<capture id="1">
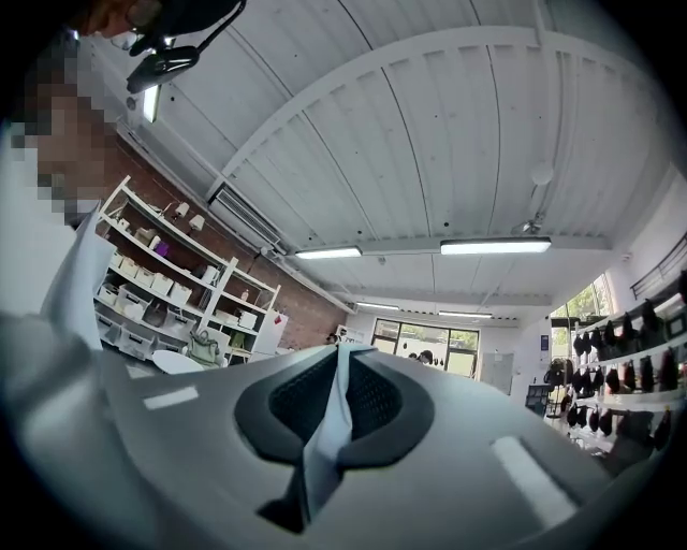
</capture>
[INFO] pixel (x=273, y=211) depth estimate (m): 2.51
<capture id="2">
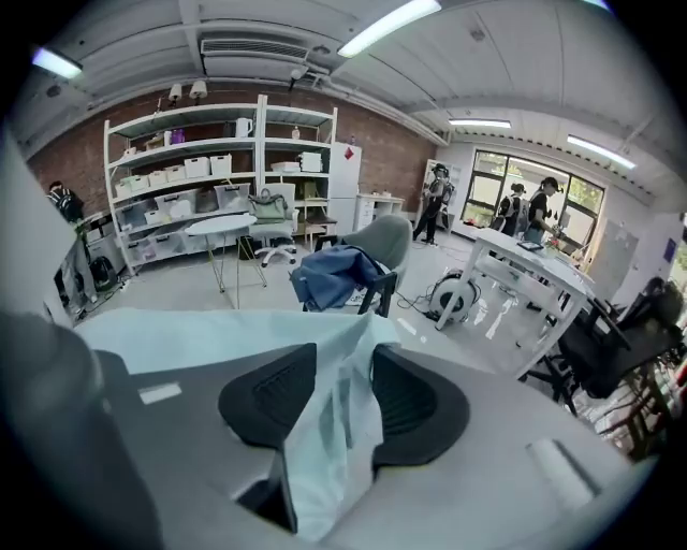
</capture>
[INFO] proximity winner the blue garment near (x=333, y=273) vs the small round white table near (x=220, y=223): blue garment
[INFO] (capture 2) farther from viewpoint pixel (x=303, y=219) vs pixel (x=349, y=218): pixel (x=349, y=218)
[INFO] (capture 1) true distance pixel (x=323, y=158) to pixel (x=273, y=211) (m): 1.41
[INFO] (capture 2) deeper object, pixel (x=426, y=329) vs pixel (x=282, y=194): pixel (x=282, y=194)
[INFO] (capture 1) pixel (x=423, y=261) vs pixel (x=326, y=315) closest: pixel (x=423, y=261)
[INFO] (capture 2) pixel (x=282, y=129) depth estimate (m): 2.08
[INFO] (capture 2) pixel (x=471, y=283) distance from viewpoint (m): 1.03
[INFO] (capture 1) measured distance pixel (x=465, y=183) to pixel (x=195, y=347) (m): 3.65
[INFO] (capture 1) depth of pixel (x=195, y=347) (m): 1.65
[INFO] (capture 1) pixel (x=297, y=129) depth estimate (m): 1.23
